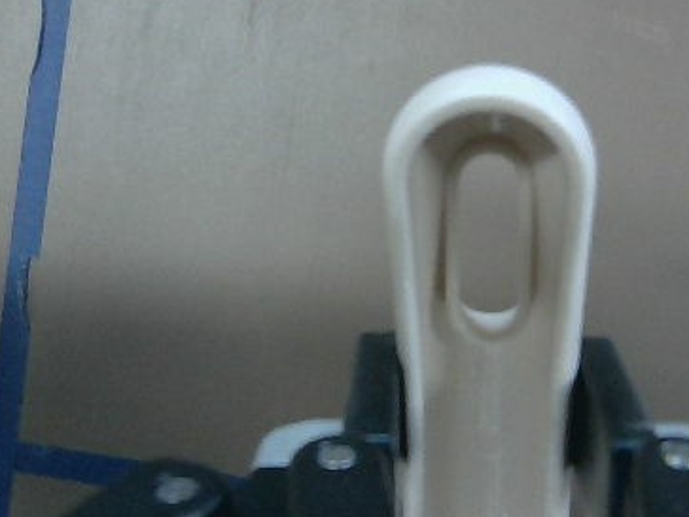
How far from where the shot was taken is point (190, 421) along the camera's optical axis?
0.279 meters

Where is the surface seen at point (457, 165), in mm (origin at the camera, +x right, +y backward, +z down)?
(19, -147, -16)

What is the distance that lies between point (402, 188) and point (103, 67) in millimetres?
173

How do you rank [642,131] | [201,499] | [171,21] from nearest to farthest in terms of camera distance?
1. [201,499]
2. [642,131]
3. [171,21]

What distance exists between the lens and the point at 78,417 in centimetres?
28.5

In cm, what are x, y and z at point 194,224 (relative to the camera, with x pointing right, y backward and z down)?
(-4.7, -27.7, -1.1)

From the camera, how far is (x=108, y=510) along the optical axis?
10.3 centimetres

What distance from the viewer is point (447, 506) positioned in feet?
0.543

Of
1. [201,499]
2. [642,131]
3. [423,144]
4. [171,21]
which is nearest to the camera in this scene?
[201,499]

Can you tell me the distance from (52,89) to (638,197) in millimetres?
186

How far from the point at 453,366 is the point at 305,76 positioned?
14.0 cm

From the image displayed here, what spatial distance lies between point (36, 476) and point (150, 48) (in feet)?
0.452

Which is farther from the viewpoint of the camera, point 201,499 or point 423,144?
point 423,144

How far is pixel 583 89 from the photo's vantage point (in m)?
0.258

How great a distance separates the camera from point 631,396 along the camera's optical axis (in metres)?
0.129

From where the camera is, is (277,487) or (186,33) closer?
(277,487)

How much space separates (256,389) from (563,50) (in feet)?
0.459

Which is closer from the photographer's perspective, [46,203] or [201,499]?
[201,499]

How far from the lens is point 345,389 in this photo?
0.893 ft

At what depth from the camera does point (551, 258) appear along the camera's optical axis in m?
0.146

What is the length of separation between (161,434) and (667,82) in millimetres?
188

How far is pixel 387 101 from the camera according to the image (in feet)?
0.875

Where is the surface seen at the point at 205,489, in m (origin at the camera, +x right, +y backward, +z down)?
(-0.016, -0.105, 0.026)
